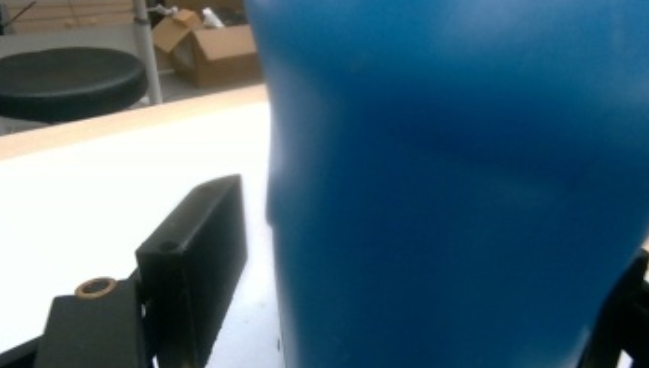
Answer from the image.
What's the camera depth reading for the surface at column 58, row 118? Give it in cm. 79.5
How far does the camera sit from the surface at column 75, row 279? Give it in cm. 20.9
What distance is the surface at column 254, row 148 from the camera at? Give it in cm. 33.9
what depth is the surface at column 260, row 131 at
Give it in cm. 36.7
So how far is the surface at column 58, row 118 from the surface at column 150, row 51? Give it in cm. 89.8
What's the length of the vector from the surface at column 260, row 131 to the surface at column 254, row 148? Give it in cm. 3.3
